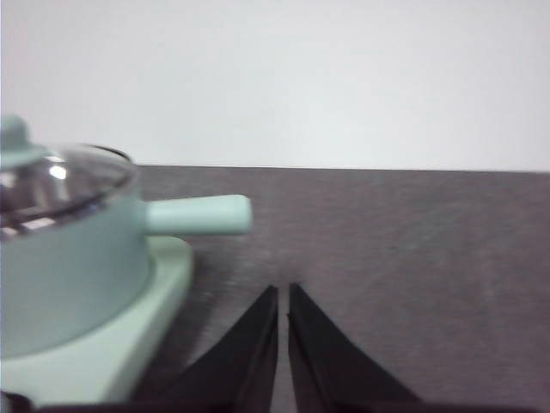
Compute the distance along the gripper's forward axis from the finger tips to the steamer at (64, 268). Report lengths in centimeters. 10.5 centimeters
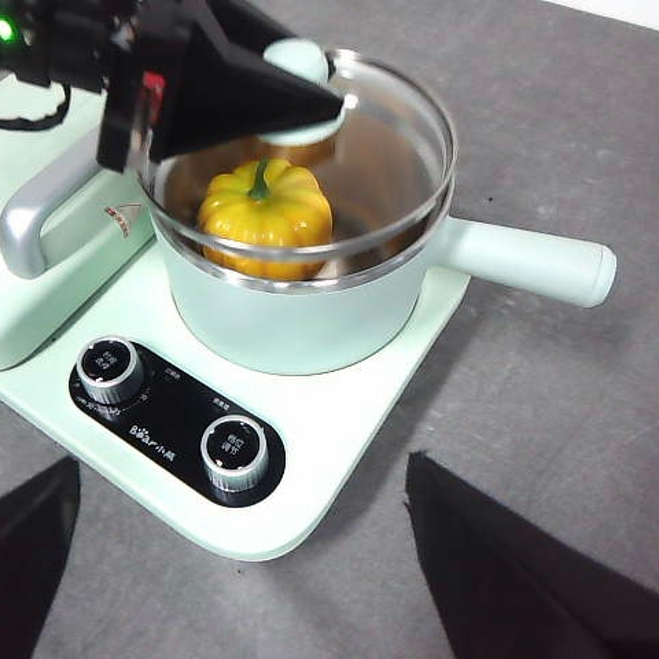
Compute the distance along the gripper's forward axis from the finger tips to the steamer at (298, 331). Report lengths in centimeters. 18.4 centimeters
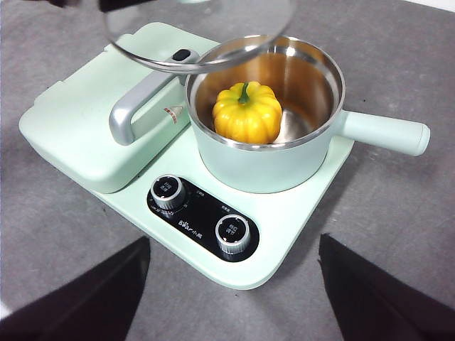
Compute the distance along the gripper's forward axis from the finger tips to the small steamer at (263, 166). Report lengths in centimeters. 18.0 centimeters
